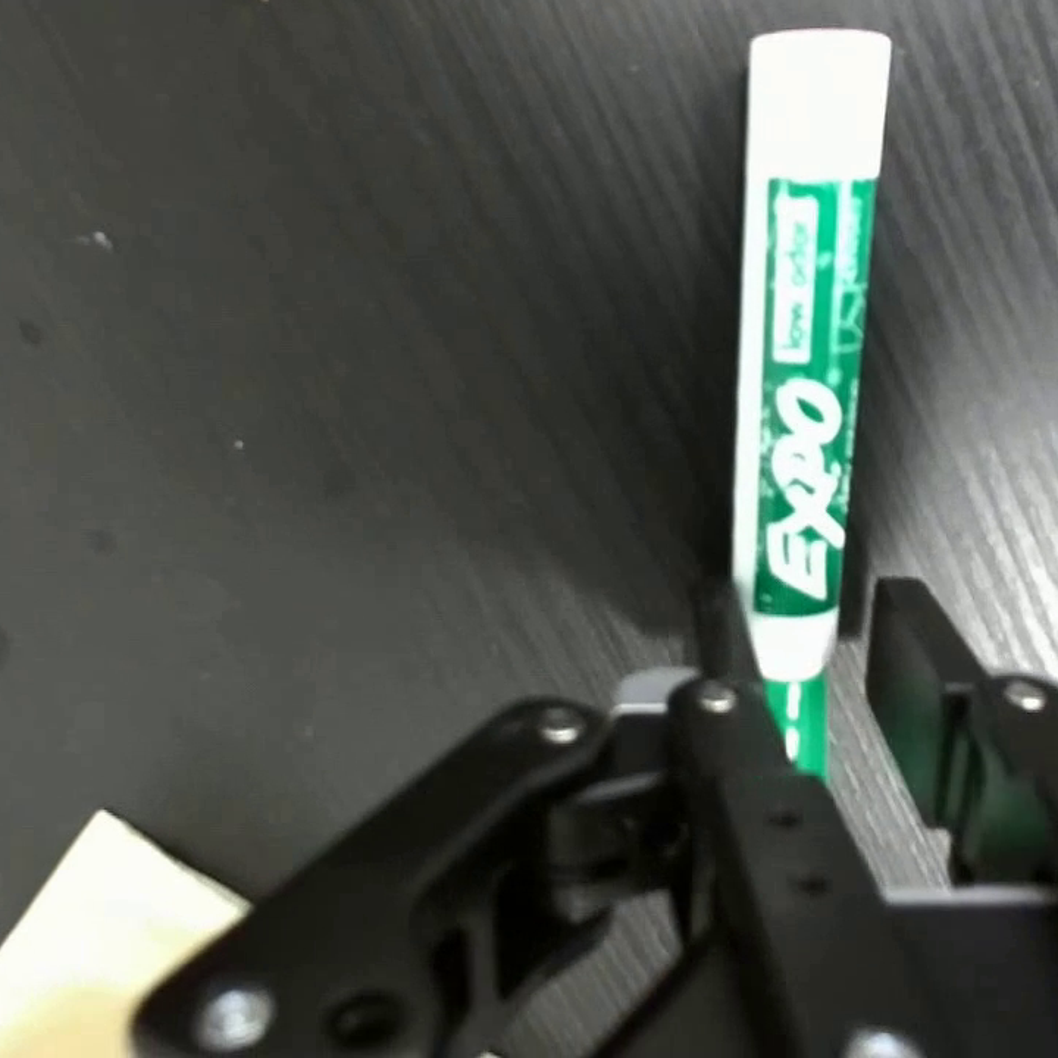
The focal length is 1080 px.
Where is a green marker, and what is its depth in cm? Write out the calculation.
Location: (810, 366)
Edges: (736, 395), (857, 405)
Size in the image = √((857 − 736)² + (405 − 395)²) = 121 px
Physical size ≈ 1.7 cm
Depth = focal length × physical size ÷ size in the image = 1080 × 1.7 ÷ 121 = 15.2 cm
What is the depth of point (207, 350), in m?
0.166
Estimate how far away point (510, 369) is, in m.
0.166
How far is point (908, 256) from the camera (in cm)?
15.9
